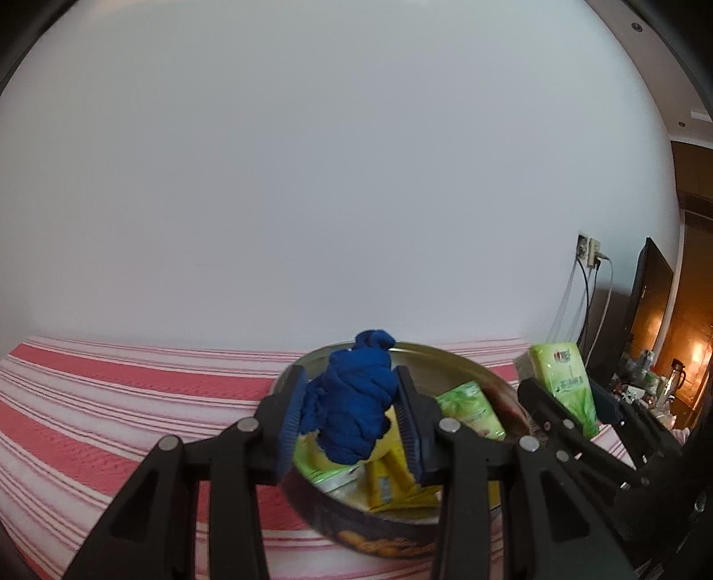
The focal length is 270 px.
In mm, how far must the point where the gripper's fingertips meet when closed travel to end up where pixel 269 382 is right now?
252

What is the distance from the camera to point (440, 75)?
325mm

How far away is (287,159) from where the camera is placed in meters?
0.340

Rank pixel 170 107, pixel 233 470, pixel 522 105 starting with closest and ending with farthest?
pixel 233 470 → pixel 170 107 → pixel 522 105

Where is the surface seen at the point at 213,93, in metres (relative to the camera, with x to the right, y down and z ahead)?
(-0.198, -0.294, 0.271)

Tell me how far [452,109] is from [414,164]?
132 mm

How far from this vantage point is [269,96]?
295mm

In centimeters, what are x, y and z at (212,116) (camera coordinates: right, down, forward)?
(-19.7, -25.7, 28.6)

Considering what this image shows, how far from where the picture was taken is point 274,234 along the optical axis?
1.228ft

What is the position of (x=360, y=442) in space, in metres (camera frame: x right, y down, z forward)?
(0.003, 0.059, 0.103)

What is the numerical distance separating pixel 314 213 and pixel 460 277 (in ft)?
0.942

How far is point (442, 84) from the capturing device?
334 millimetres

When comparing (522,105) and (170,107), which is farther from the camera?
(522,105)

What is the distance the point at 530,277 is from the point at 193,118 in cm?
72.4

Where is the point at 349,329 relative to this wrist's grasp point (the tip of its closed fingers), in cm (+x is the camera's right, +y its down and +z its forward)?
(-0.5, 1.5, 32.8)

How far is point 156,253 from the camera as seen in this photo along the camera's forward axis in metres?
0.334

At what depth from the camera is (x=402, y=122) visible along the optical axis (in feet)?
1.156

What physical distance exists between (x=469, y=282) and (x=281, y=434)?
1.602 feet

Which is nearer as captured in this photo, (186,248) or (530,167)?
(186,248)

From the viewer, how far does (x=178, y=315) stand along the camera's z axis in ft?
1.229

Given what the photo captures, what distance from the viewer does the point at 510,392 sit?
0.883ft

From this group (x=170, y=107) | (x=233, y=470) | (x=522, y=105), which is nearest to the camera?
(x=233, y=470)

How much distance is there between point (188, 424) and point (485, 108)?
2.134ft

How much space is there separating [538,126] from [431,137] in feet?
0.981

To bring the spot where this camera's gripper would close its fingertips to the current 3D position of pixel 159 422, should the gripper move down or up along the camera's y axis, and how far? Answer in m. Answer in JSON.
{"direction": "down", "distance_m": 0.101}

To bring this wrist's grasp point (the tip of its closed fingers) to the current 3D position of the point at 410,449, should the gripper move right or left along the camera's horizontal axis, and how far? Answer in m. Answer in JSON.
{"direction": "right", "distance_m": 0.019}

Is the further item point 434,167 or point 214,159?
point 434,167
